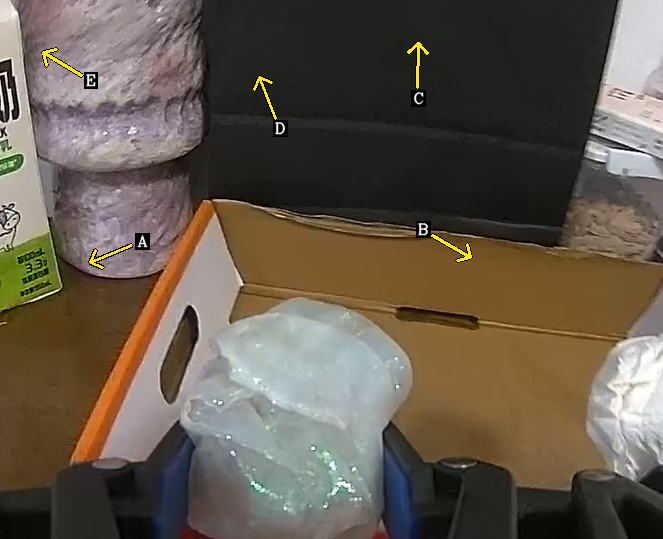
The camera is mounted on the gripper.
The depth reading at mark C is 36.9 centimetres.
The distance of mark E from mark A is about 15.7 centimetres.
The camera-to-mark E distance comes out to 33.9 centimetres.
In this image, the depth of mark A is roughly 43.3 centimetres.
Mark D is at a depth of 37.7 centimetres.
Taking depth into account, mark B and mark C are 14.0 centimetres apart.
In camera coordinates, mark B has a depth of 41.1 centimetres.
